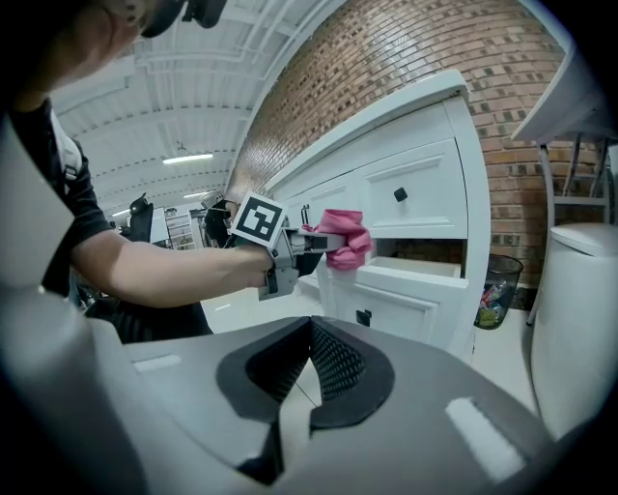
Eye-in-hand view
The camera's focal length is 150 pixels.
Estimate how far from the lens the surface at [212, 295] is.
around 17.9 centimeters
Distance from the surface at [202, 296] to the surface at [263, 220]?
around 13.7 centimeters
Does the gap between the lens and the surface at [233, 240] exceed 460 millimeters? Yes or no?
no
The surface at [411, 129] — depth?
around 25.5 centimeters
